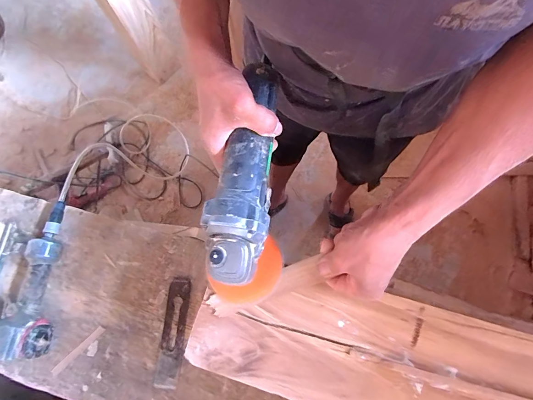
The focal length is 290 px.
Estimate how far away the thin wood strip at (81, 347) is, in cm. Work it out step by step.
Edge pixels: (52, 374), (104, 328)
Real size ≈ 12.1 cm
Size in pixels = √((104 − 52)² + (374 − 328)²) = 69 px
Distance from the camera = focal length × real size / size in pixels = 290 × 12.1 / 69 = 50.9 cm
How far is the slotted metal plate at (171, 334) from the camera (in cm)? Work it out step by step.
Edge pixels: (183, 276), (165, 389)
Real size ≈ 19.8 cm
Size in pixels = √((183 − 165)² + (389 − 276)²) = 114 px
Distance from the camera = focal length × real size / size in pixels = 290 × 19.8 / 114 = 50.4 cm
